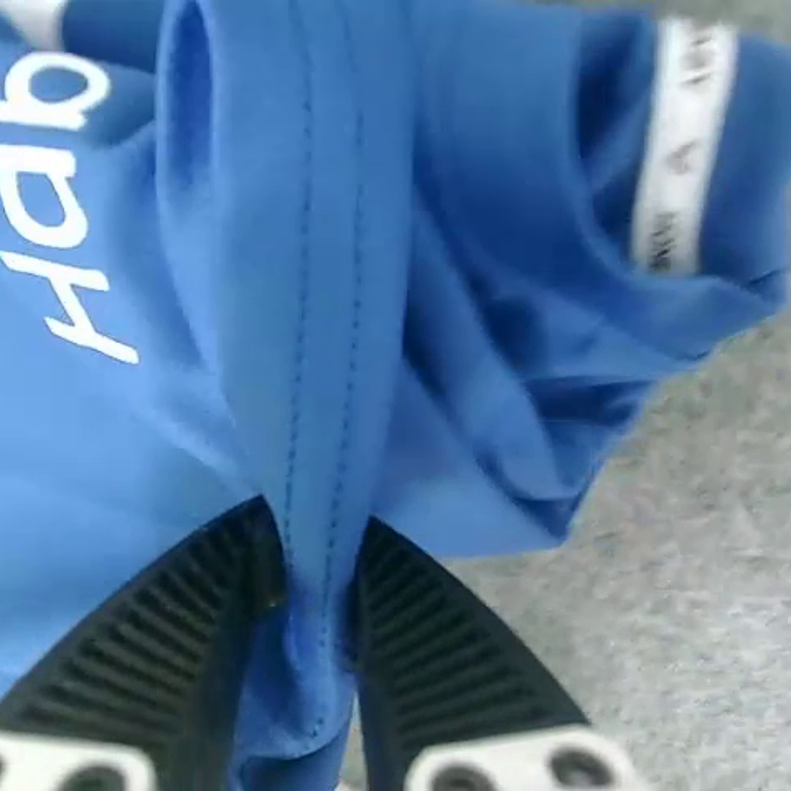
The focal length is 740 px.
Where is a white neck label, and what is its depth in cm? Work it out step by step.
Pixel: (694, 50)
Edge pixels: (648, 142), (715, 152)
Size in the image = √((715 − 648)² + (152 − 142)²) = 68 px
True size ≈ 1.2 cm
Depth = focal length × true size / size in the image = 740 × 1.2 / 68 = 13.1 cm
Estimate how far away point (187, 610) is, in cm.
9.9
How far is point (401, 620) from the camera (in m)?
0.10
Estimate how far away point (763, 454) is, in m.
0.19
